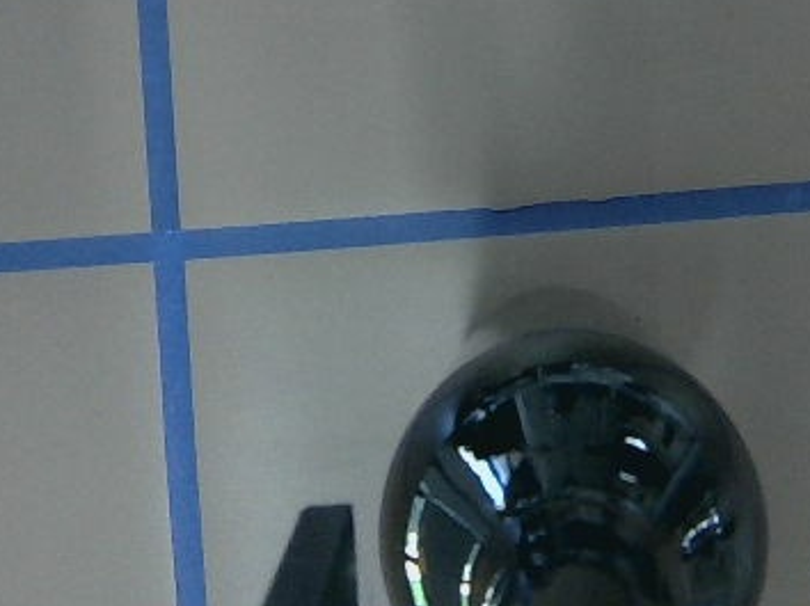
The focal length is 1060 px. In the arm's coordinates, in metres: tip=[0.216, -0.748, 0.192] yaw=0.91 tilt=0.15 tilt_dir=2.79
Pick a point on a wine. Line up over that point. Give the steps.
Wine: at (573, 501)
Spot straight below the gripper: (580, 508)
Error right in the image ~ -0.001 m
Error up in the image ~ 0.000 m
Image right, in the arm's axes = (cos(yaw), sin(yaw)) = (cos(0.91), sin(0.91)) = (0.614, 0.790)
Image up, in the arm's axes = (-sin(yaw), cos(yaw)) = (-0.790, 0.614)
Move = error right * image right + error up * image up = -0.001 * (0.614, 0.790) + 0.000 * (-0.790, 0.614) = (-0.001, -0.001) m
Goal = tip + move = (0.216, -0.748) + (-0.001, -0.001) = (0.215, -0.749) m
Length of the move = sqrt((-0.001)**2 + (-0.001)**2) = 0.001 m
Lined up before the move (within 0.02 m)? 0.001 < 0.02, so yes
